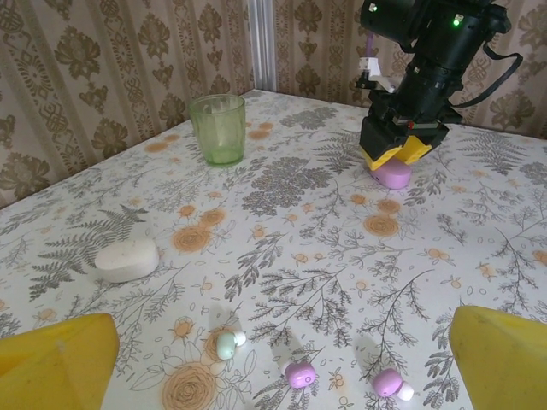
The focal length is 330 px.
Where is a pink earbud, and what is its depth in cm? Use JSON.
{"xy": [299, 374], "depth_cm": 23.8}
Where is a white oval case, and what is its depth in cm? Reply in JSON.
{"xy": [127, 260], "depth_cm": 32.4}
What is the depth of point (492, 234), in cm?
36.7
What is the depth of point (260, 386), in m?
0.247
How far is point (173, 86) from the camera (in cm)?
64.8
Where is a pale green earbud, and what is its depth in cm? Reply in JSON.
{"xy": [226, 343], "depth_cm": 26.2}
